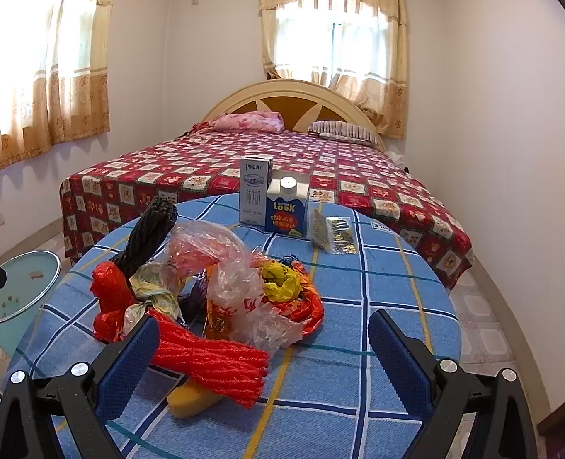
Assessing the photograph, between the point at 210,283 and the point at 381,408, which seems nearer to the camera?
the point at 381,408

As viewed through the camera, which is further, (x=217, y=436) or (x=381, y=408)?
(x=381, y=408)

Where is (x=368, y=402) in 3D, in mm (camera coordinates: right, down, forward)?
(79, 148, 175)

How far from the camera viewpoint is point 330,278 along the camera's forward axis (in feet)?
1.157

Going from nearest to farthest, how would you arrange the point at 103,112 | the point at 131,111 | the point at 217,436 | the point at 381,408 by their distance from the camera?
the point at 217,436 → the point at 381,408 → the point at 103,112 → the point at 131,111

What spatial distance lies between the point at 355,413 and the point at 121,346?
0.619 feet

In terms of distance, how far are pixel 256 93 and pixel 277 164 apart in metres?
1.819

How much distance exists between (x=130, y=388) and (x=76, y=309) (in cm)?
25.4

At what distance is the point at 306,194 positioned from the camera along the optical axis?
438 mm

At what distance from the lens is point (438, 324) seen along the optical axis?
0.264m

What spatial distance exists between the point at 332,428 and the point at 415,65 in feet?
9.414

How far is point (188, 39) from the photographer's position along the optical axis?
7.193 feet

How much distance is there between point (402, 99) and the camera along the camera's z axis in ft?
6.964

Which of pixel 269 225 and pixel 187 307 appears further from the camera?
pixel 269 225

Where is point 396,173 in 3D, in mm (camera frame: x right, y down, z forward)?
(571, -283, 1168)

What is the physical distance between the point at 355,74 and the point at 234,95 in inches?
50.14

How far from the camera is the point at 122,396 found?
59 millimetres

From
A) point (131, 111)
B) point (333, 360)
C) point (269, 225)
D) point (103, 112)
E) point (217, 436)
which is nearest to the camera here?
point (217, 436)

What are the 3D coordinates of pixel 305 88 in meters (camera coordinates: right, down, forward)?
(0.251, -1.412, 2.280)

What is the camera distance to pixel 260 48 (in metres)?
2.178

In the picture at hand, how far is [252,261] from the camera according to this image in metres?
0.236

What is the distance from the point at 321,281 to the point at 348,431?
213 millimetres

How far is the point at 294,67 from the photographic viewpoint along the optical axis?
2246 millimetres
